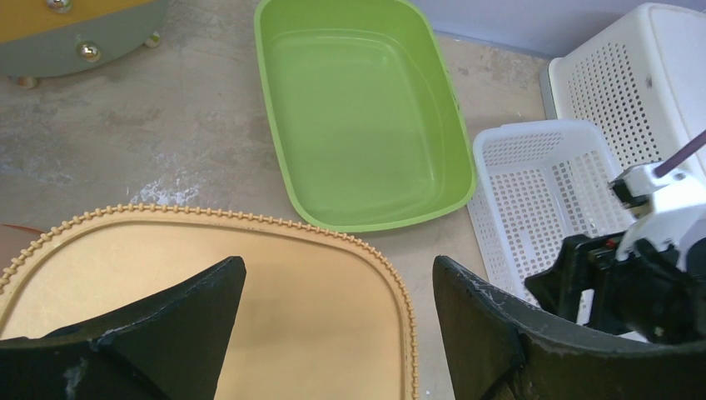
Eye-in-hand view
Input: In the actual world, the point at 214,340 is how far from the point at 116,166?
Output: 43.3 centimetres
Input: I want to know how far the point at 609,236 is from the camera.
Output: 30.5 centimetres
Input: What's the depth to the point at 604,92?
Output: 60.5 centimetres
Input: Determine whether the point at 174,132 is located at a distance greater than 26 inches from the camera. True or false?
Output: False
